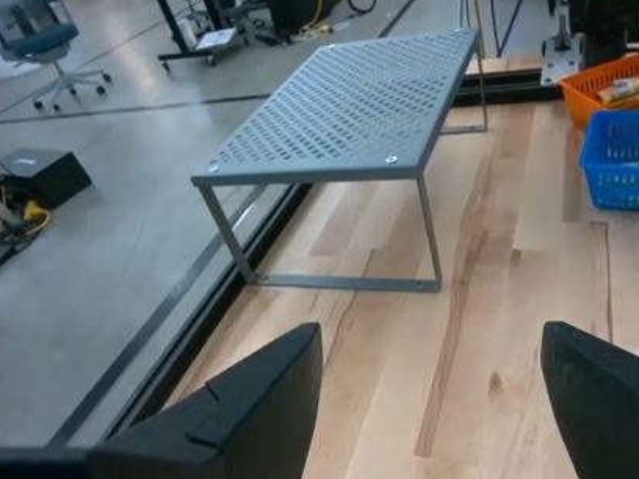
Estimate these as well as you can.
The spot at (176, 227) appears at a camera distance of 249 centimetres.
The spot at (339, 321) appears at a camera distance of 47 centimetres.
The spot at (390, 16) appears at a camera distance of 394 centimetres.
The spot at (309, 365) appears at a camera distance of 9 centimetres.
The spot at (262, 43) appears at a camera distance of 448 centimetres.
